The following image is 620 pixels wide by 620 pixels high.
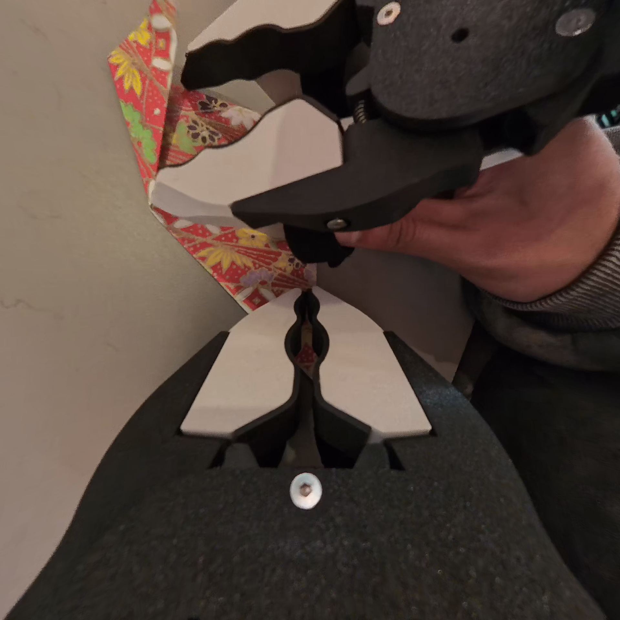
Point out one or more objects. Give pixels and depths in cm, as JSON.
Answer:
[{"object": "red floral folded paper", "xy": [234, 258], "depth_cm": 13.4}]

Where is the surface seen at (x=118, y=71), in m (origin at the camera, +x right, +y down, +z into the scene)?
(-0.087, -0.108, 0.118)

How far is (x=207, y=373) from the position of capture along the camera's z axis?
78 mm

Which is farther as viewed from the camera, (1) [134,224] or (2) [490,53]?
(1) [134,224]

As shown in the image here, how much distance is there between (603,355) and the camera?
0.128m

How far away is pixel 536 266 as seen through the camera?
0.102 m

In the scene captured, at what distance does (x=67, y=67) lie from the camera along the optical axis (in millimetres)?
114

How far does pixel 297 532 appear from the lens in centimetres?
4.4

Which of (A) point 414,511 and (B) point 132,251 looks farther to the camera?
(B) point 132,251

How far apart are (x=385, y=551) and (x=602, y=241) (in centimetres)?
12.7

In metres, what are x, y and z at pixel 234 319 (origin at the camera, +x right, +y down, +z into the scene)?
(-0.039, 0.005, 0.133)

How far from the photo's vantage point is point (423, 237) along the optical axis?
0.103 m

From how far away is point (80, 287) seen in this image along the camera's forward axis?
0.109 m

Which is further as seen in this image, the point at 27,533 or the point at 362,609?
the point at 27,533

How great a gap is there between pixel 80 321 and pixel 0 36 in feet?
0.394

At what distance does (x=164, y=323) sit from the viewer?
0.394ft

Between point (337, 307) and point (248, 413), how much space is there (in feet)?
0.186

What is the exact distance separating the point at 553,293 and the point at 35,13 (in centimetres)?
25.1
